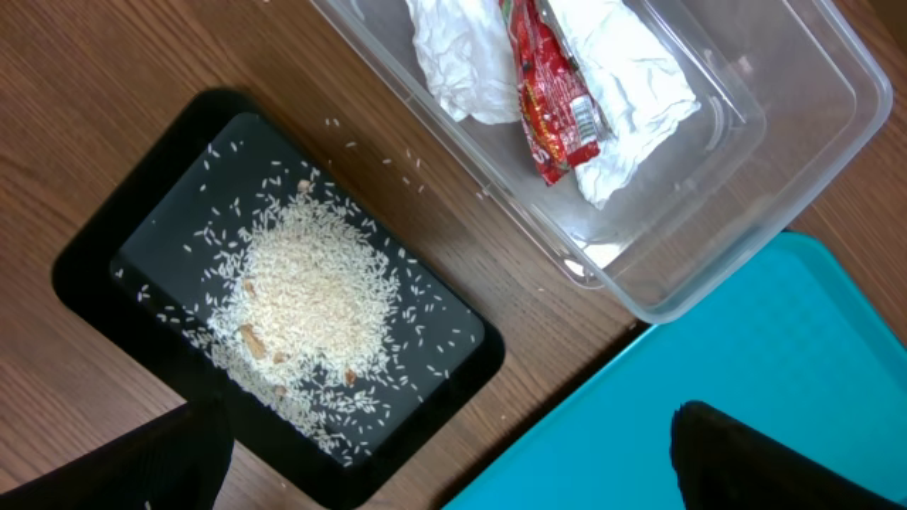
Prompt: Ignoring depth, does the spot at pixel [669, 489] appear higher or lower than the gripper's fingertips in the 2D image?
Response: lower

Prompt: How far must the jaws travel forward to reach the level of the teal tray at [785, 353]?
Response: 23.8 centimetres

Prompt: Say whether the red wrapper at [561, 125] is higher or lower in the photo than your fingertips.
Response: higher

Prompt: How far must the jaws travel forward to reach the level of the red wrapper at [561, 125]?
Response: 25.5 centimetres

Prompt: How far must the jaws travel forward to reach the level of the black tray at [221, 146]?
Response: 26.0 centimetres

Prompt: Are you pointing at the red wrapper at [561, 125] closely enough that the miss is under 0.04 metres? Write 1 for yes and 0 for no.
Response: 0

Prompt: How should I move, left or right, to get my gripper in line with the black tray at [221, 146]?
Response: left

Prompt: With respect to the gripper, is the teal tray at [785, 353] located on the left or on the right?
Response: right

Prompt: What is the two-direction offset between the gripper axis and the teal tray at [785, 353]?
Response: right by 27.8 centimetres; down by 17.0 centimetres

